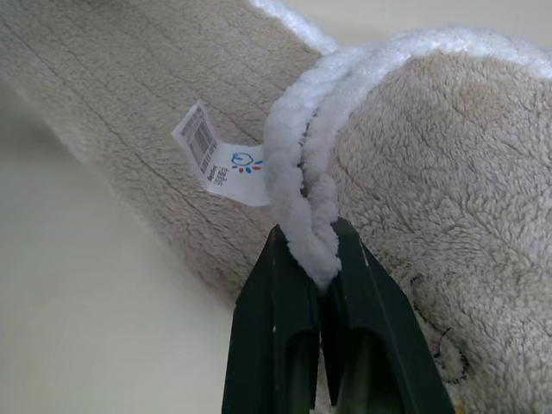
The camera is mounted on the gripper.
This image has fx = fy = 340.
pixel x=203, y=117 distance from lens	12 cm.
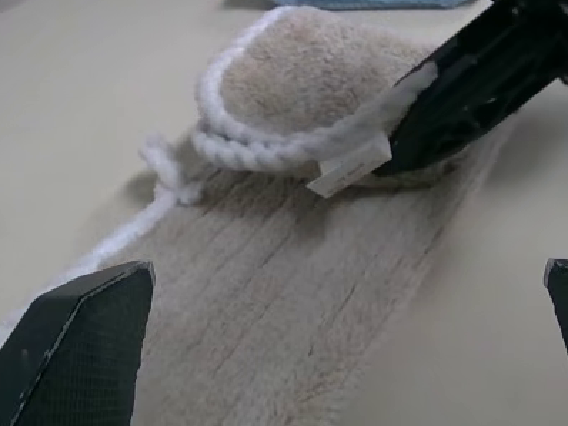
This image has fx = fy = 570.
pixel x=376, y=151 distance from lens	18 cm.
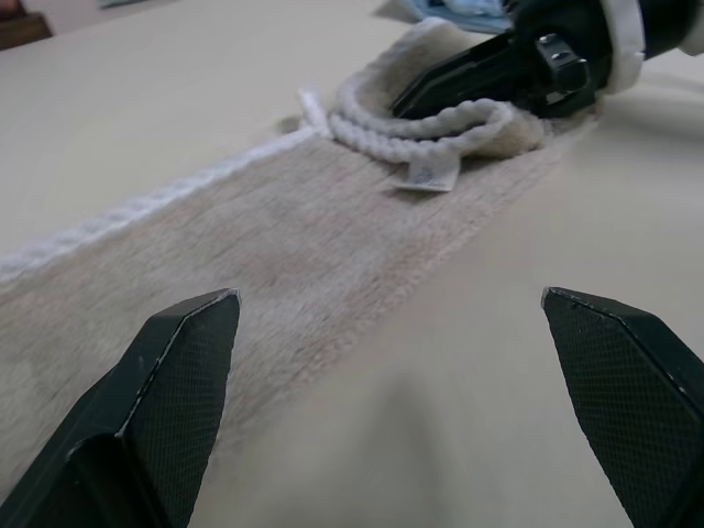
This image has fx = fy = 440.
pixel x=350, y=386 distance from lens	13 cm.
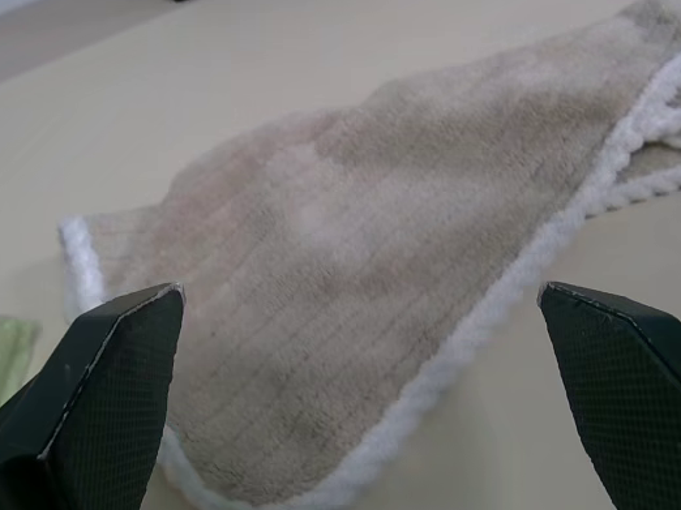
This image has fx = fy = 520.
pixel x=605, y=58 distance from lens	24 cm.
